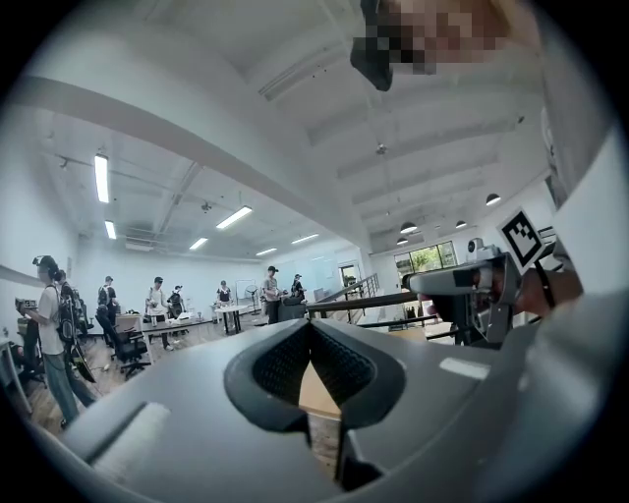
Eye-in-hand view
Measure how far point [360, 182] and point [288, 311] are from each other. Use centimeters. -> 397.3 cm
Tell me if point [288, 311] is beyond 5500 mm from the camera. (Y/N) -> N
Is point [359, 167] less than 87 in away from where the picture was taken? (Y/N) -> N
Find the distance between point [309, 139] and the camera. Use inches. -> 97.7 in
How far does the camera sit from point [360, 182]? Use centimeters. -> 408.3 cm
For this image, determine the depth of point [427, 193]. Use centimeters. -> 471.5 cm
